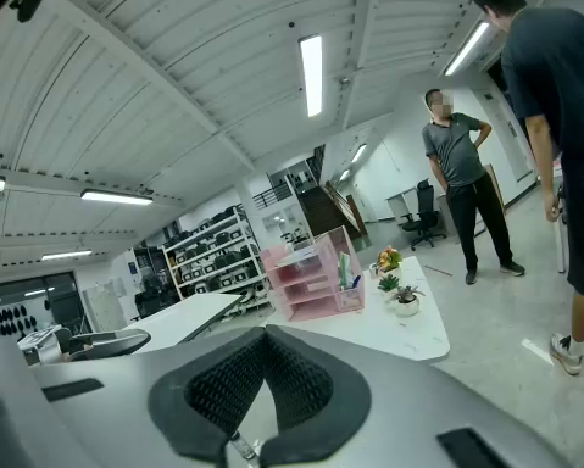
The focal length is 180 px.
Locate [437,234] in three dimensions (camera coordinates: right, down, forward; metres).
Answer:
(2.622, 0.010, 2.944)

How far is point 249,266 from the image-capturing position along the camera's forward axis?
11.236 feet

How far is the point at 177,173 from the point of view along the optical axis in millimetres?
2797

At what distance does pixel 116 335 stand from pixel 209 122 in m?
2.366

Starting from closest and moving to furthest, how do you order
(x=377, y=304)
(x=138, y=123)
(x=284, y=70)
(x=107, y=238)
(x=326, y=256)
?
(x=377, y=304), (x=326, y=256), (x=138, y=123), (x=284, y=70), (x=107, y=238)

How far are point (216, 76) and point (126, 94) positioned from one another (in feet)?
3.035

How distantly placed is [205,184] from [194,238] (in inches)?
47.82

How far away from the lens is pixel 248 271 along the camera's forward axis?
3429 mm

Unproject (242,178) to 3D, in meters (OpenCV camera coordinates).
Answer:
(-1.039, -1.178, 3.695)

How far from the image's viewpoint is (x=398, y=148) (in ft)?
12.173

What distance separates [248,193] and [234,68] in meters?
2.426

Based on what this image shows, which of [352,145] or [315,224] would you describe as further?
[315,224]

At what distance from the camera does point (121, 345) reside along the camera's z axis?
0.145 metres

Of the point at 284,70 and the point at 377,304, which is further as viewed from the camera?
the point at 284,70

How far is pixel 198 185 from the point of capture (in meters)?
3.593

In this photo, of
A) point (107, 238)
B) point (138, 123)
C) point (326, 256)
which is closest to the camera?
point (326, 256)

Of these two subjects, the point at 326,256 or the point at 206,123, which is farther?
the point at 206,123

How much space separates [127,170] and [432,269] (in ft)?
14.421

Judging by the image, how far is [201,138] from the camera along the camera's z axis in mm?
2282

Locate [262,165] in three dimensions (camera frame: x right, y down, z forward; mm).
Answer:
(-586, -1429, 3639)

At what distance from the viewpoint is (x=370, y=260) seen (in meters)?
3.528

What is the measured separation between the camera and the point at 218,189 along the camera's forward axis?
12.292 ft

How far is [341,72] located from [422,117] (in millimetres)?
1693
